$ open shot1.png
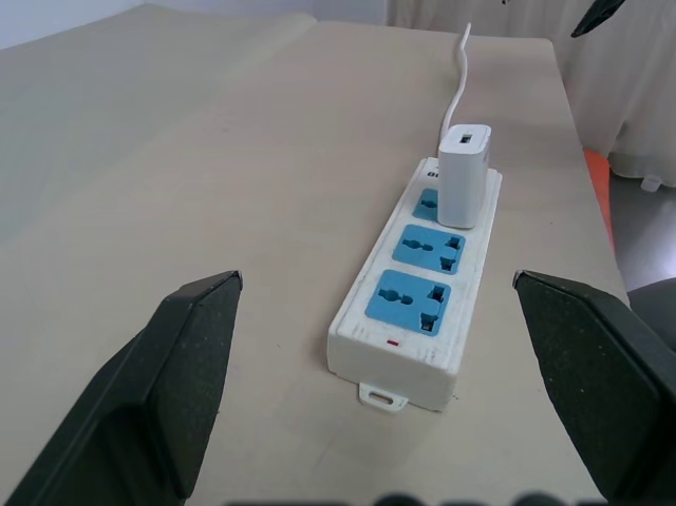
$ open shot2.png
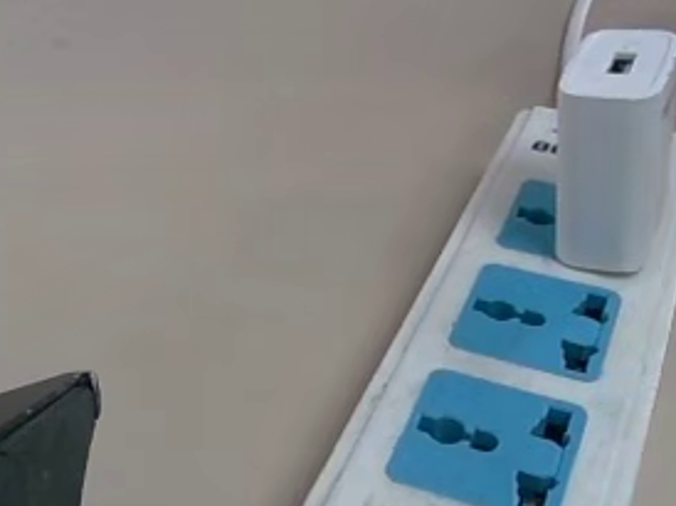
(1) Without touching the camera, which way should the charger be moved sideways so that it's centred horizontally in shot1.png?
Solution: left
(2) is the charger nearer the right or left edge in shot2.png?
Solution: right
